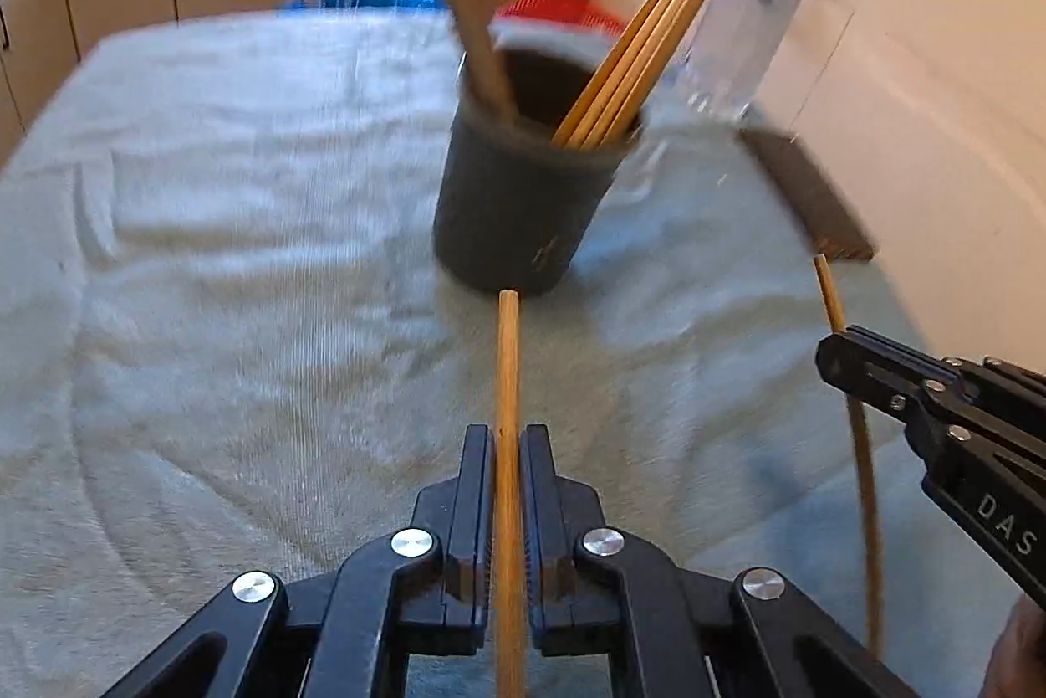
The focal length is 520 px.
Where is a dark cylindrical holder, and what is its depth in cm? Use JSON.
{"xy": [518, 201], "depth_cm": 20.6}
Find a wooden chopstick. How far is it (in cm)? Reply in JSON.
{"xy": [857, 431], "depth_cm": 15.9}
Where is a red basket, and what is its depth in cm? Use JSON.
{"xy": [546, 4], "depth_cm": 81.9}
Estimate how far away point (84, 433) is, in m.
0.16
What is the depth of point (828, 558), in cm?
20.0
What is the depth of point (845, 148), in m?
0.51
